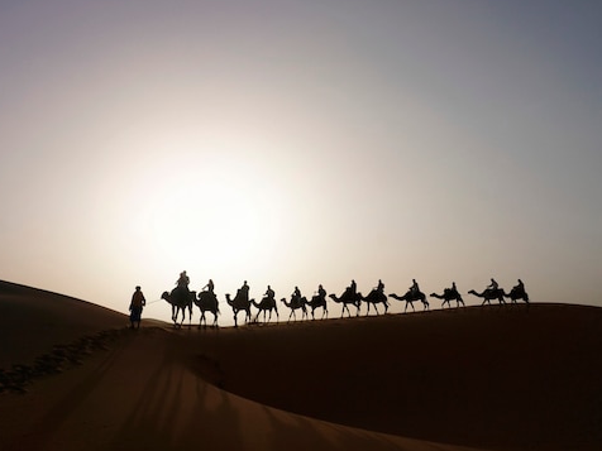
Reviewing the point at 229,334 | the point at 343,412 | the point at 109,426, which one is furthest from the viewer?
the point at 229,334

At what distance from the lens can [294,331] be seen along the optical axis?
27906 mm

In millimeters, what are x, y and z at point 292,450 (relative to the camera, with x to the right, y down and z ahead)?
(-164, 4628, 11019)

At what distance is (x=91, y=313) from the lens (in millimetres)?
25182

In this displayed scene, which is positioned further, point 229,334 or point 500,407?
point 229,334

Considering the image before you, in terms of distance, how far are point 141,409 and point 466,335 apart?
730 inches

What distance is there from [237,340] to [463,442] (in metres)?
11.9

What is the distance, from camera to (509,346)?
983 inches

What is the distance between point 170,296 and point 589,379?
20.2m

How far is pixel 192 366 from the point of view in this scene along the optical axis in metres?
20.0

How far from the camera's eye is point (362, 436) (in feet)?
43.7

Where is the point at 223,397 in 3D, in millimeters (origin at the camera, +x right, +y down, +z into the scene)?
(-2192, 4871, 15240)

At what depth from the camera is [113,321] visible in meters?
25.4

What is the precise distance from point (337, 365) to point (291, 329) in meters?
6.05

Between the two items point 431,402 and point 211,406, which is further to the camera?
point 431,402

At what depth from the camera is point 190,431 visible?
11.4m

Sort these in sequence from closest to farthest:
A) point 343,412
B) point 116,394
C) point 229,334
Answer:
point 116,394, point 343,412, point 229,334

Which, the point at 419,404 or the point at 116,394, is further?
the point at 419,404

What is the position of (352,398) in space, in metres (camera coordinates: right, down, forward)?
(1.97, 6.63, 20.44)

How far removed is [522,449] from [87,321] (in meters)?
17.1

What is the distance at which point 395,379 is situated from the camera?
22.0 m

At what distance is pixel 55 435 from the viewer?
10.4 meters

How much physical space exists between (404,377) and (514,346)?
6.46 metres
